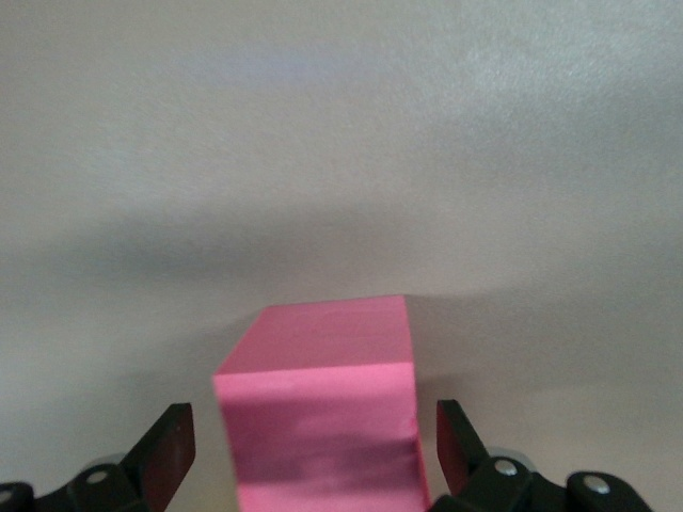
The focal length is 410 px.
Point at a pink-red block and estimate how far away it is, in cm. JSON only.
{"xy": [320, 412], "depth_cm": 12.1}
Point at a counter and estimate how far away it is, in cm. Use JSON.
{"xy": [342, 160], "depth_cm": 16.4}
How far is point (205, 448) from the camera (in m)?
0.202
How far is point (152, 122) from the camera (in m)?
0.167
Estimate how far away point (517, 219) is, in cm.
16.4
